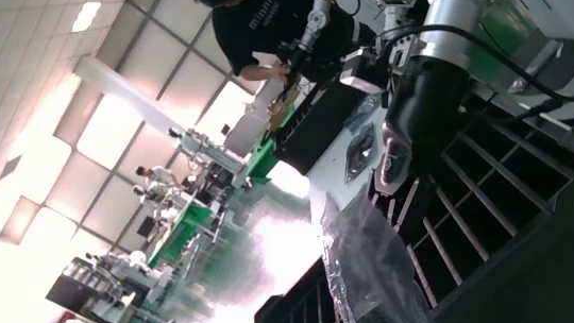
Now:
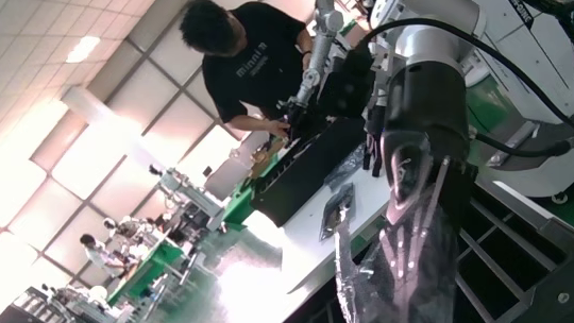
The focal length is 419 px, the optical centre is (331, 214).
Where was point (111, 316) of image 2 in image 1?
[152, 277]
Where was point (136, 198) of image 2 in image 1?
[160, 163]
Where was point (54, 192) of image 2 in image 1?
[82, 165]
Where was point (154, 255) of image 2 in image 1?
[185, 217]
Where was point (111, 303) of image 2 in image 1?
[151, 265]
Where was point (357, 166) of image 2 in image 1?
[376, 105]
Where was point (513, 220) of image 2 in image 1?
[535, 136]
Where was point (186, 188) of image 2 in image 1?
[207, 148]
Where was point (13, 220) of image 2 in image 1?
[48, 196]
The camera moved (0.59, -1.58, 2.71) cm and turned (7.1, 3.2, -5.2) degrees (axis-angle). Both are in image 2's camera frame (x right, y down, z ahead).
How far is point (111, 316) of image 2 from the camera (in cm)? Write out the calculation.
Match in image 1: (152, 277)
Lens distortion: small
With the camera's turn undone = (152, 277) rotated by (-7.1, -3.2, 5.2) degrees = (111, 315)
Disparity in y = 315 - 316 = -1 px, too small to triangulate
Depth by eye ≈ 625.1 cm
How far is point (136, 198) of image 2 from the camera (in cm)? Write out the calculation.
Match in image 1: (160, 163)
Lens distortion: small
With the camera's turn undone = (160, 163) rotated by (-7.1, -3.2, 5.2) degrees = (137, 198)
Disparity in x = 137 - 136 = 1 px, too small to triangulate
Depth by eye ≈ 720.4 cm
